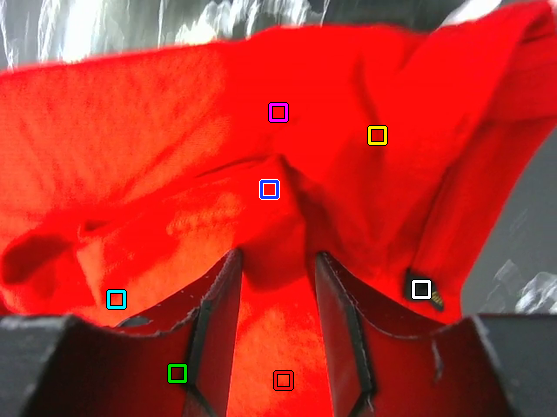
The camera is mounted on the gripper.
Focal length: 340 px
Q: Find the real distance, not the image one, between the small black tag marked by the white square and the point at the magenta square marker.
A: Around 8.9 centimeters.
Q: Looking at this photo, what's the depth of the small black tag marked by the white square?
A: Around 13.6 centimeters.
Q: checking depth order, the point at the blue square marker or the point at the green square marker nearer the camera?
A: The point at the green square marker.
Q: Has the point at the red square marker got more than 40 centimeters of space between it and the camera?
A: No.
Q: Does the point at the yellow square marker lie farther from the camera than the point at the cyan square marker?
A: No.
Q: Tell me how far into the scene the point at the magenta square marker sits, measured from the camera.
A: Around 12.2 centimeters.
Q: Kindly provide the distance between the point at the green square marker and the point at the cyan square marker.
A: Around 11.2 centimeters.
